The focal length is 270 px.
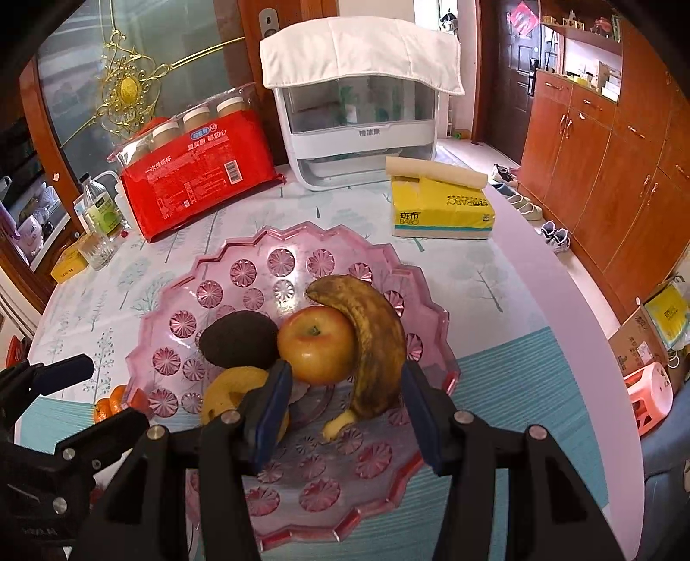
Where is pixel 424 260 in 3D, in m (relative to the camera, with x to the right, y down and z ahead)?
(0.095, -0.044, 0.307)

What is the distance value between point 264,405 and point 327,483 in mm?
104

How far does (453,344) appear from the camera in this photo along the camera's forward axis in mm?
238

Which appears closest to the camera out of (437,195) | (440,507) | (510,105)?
(440,507)

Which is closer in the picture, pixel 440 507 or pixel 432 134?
pixel 440 507

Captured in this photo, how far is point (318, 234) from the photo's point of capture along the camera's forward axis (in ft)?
0.838

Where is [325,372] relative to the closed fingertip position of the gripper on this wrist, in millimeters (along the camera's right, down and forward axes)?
(-16, 17, 55)

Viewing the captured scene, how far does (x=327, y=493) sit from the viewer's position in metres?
0.133

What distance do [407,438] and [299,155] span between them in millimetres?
389

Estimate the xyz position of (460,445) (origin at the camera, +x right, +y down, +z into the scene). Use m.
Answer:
(0.034, 0.044, 0.064)

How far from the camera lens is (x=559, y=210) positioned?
1293 mm

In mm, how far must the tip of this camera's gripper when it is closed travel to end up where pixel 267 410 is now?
55

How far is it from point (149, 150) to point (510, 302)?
2.007 feet

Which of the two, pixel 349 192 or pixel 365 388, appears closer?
pixel 365 388

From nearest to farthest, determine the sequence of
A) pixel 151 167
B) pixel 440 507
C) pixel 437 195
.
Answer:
pixel 440 507 < pixel 437 195 < pixel 151 167

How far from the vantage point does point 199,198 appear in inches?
15.54

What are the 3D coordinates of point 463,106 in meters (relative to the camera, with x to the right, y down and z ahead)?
(1.356, -2.208, 2.233)

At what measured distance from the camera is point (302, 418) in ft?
0.684

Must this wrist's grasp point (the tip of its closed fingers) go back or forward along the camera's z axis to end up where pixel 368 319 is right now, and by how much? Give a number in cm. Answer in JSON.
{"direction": "forward", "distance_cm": 5.9}

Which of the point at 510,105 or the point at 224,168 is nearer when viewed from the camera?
the point at 224,168

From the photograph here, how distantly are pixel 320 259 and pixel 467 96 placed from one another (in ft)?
10.495

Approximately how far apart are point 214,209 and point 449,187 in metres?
0.416

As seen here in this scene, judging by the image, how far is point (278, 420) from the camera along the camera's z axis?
0.090 metres

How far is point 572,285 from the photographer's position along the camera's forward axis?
0.262m

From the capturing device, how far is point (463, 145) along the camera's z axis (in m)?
2.341

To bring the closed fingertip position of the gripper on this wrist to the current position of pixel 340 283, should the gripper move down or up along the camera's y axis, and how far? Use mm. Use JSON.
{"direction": "up", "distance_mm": 48}

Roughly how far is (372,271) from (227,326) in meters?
0.136
